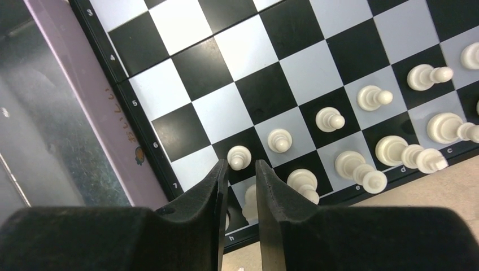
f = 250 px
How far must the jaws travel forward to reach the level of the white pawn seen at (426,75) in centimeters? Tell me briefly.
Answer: 3.9 centimetres forward.
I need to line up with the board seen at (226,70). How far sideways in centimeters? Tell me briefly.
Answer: Close to 1.0 centimetres to the left.
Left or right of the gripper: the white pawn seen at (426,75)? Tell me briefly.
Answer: Right, as far as I can tell.
